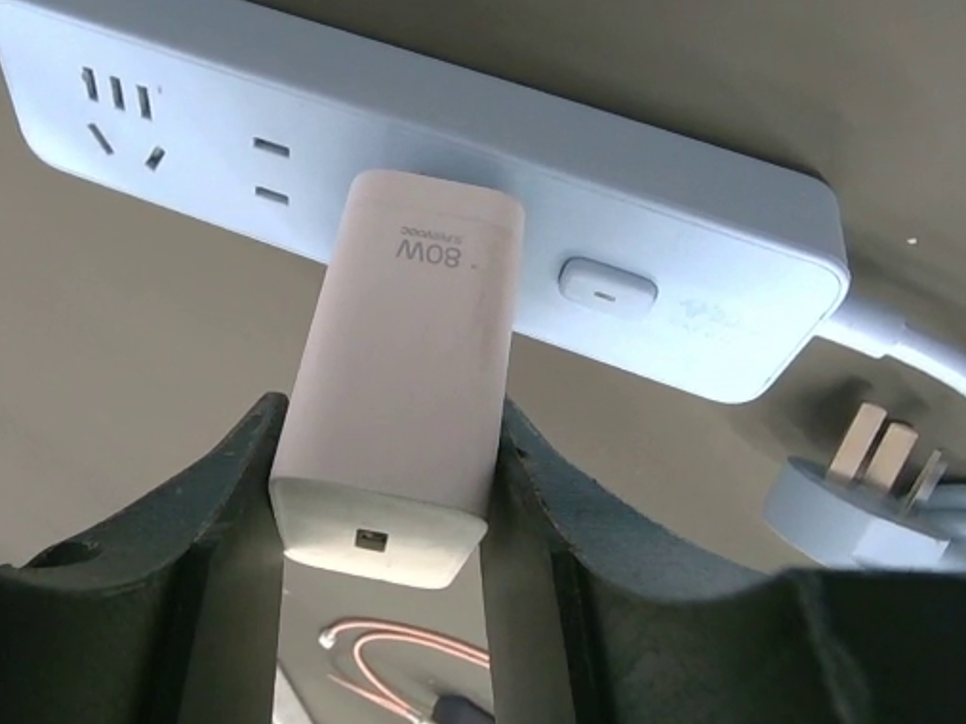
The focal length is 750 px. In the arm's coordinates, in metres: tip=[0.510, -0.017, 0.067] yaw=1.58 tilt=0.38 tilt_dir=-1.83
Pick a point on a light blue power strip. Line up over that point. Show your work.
Light blue power strip: pixel (667, 252)
Going straight down, the gripper lands at: (388, 400)
Offset right in the picture ~ 0.043 m
Offset up in the picture ~ 0.032 m
Picture right, in the arm's axes = (cos(yaw), sin(yaw)) = (cos(1.58), sin(1.58)) = (-0.009, 1.000)
Picture up, in the arm's axes = (-sin(yaw), cos(yaw)) = (-1.000, -0.009)
Move = offset right * picture right + offset up * picture up = 0.043 * (-0.009, 1.000) + 0.032 * (-1.000, -0.009) = (-0.032, 0.043) m
Target = tip + move = (0.510, -0.017) + (-0.032, 0.043) = (0.478, 0.026) m
Distance to move = sqrt((-0.032)**2 + 0.043**2) = 0.054 m
Lined up to begin with (within 0.02 m)? 0.054 >= 0.02, so no
